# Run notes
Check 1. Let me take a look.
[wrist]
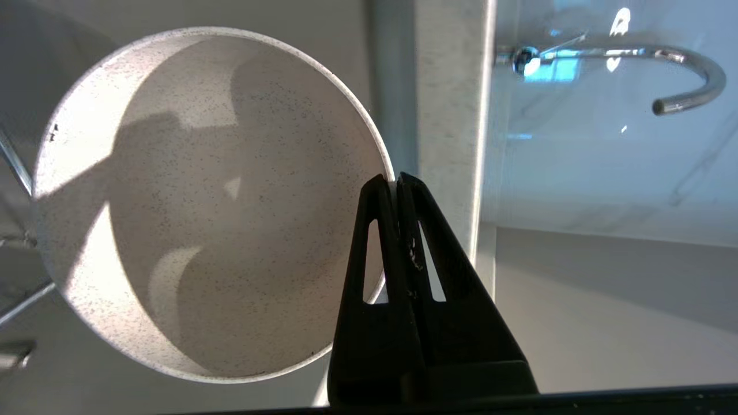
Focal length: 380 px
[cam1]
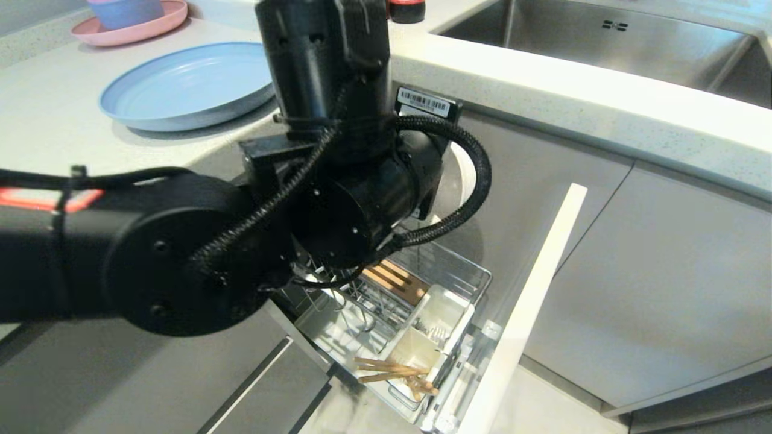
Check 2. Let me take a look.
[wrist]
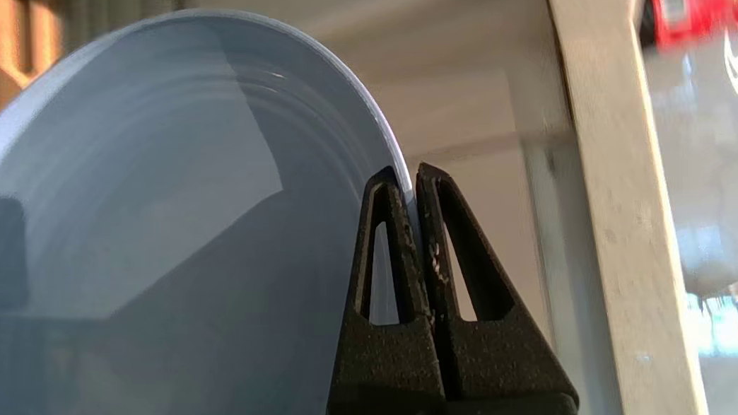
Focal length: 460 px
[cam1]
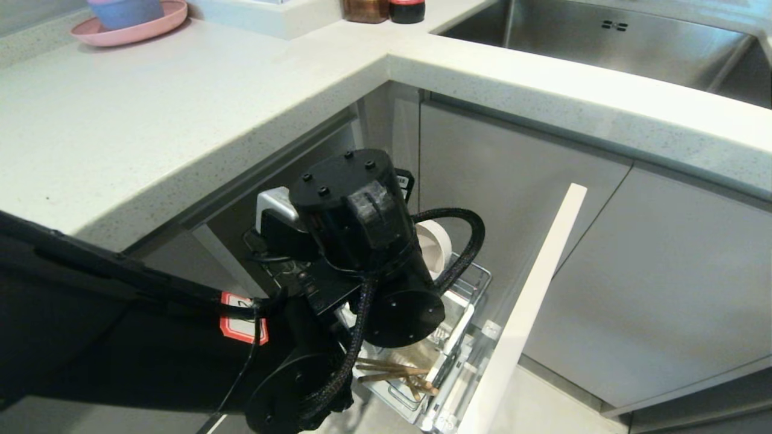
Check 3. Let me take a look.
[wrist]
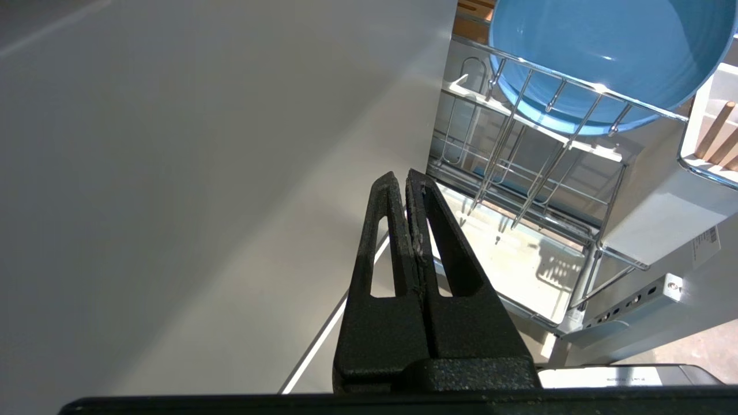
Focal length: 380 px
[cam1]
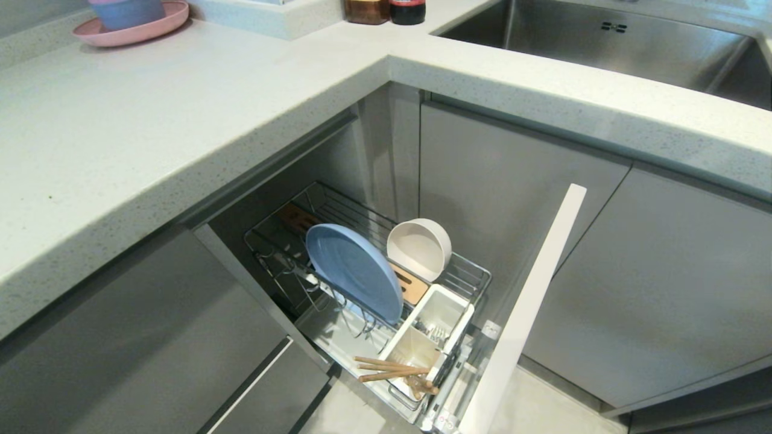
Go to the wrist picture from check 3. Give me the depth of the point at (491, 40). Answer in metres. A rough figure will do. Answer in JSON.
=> {"estimate_m": 0.42}
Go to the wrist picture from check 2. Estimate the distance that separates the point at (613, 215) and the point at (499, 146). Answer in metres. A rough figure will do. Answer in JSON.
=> {"estimate_m": 0.08}
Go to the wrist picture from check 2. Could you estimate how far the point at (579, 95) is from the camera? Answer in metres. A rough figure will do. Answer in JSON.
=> {"estimate_m": 0.27}
